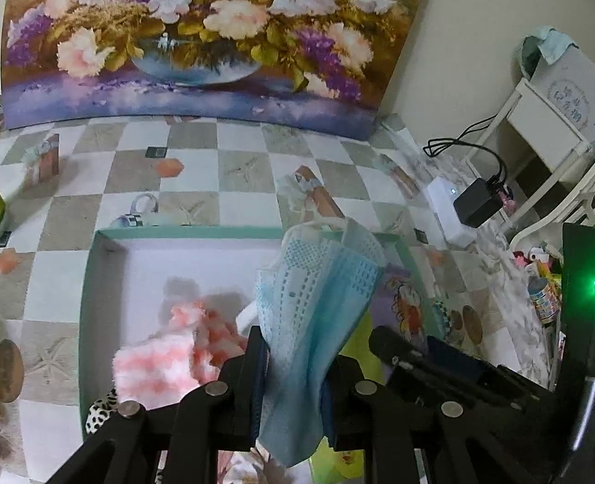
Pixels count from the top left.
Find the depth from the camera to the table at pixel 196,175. The depth is 0.279 m.
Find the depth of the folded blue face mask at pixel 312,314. The depth is 0.083 m.
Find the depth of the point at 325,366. The depth is 0.081 m.
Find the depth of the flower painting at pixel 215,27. The depth is 0.263 m.
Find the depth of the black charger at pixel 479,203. The depth is 0.327 m.
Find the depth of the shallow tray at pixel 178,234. The depth is 0.213 m.
